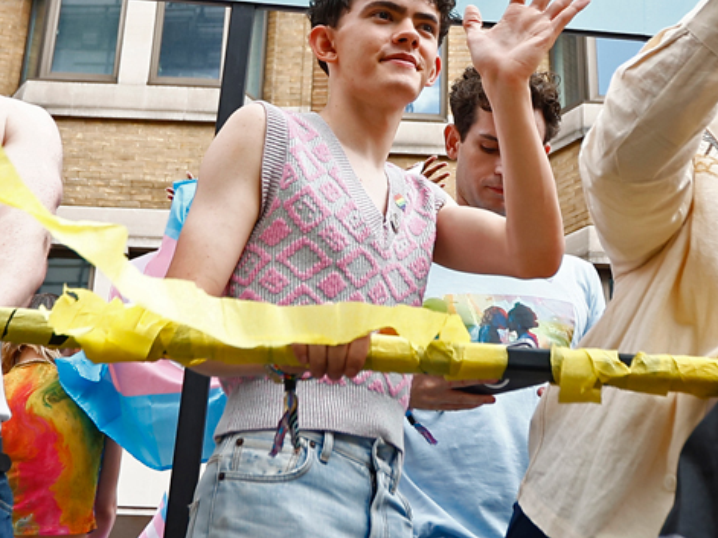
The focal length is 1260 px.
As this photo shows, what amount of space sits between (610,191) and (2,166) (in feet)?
2.78

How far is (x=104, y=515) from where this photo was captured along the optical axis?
4.20 meters

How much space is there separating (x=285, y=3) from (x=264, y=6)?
0.31ft

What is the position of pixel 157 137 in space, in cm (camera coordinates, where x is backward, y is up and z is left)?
(-1139, 118, 176)

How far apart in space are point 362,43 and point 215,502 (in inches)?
33.4

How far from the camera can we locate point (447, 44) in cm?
1050

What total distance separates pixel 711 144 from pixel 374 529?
31.5 inches

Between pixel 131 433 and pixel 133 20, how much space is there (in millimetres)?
8830

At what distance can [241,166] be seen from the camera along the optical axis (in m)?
1.96

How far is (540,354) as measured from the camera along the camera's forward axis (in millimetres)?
1493

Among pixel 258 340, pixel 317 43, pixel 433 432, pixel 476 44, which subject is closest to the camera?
pixel 258 340

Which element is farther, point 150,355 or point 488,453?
point 488,453

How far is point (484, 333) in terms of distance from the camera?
2.78 metres

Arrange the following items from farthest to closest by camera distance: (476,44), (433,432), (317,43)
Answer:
(433,432), (317,43), (476,44)

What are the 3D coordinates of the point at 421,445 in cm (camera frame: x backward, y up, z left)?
(-273, -38, -14)

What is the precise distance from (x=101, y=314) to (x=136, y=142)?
10189mm

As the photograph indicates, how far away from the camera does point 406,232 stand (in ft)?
6.80

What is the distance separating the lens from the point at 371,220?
2.01 metres

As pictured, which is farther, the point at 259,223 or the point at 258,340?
the point at 259,223

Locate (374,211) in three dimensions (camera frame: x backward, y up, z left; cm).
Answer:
(-203, 9, -3)

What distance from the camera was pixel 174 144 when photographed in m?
11.4

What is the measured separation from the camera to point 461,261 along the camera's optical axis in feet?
7.32

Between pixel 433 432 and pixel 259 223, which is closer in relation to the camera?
pixel 259 223
